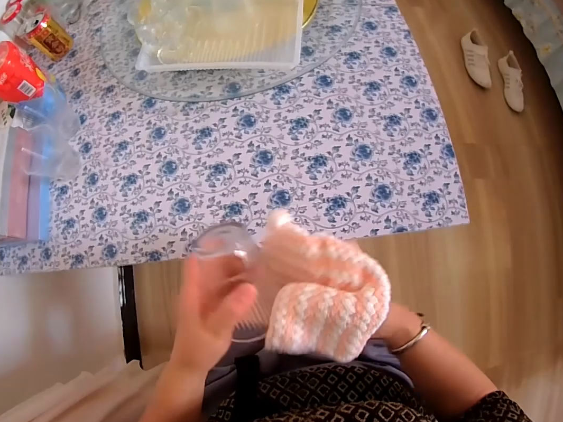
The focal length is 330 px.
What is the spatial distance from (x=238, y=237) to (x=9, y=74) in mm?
443

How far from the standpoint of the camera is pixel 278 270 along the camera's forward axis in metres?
0.311

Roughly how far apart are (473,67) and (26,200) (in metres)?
1.575

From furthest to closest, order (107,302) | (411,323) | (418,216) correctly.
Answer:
(107,302), (418,216), (411,323)

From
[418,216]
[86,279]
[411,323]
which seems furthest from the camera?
[86,279]

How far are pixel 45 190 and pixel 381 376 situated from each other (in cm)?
59.4

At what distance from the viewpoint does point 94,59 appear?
1.635ft

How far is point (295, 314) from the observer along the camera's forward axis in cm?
24.9

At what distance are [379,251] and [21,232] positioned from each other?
38.45 inches

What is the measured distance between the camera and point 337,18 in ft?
1.574

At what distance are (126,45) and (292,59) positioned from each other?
323 millimetres

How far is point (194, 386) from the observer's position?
26.7cm

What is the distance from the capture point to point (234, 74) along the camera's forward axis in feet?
1.527

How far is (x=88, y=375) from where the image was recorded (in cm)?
40.0

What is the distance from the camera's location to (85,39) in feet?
1.683

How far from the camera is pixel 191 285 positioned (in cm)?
26.7

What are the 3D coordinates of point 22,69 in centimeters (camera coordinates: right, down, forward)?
(-39.5, -23.5, 35.3)

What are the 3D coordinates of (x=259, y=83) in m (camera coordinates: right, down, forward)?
(-0.029, -0.190, 0.457)

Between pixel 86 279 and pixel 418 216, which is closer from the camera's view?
pixel 418 216

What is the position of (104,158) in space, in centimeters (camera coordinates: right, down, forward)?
(-27.6, -8.7, 45.4)

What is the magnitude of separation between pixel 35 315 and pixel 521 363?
5.351 ft
